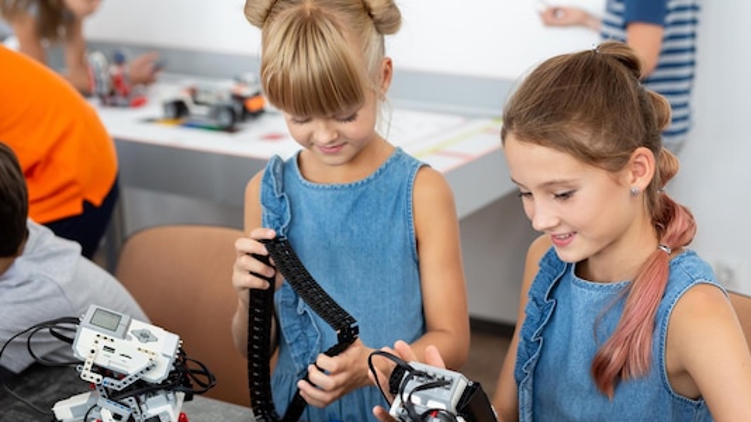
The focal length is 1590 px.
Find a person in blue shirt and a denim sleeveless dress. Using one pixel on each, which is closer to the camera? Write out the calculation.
Person in blue shirt: at (627, 328), depth ≈ 175.0 cm
Denim sleeveless dress: at (345, 269), depth ≈ 200.9 cm
Compare the depths: 175.0 < 200.9
Answer: person in blue shirt
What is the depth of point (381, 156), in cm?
199.8
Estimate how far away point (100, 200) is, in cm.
266.6
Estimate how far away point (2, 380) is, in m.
1.95
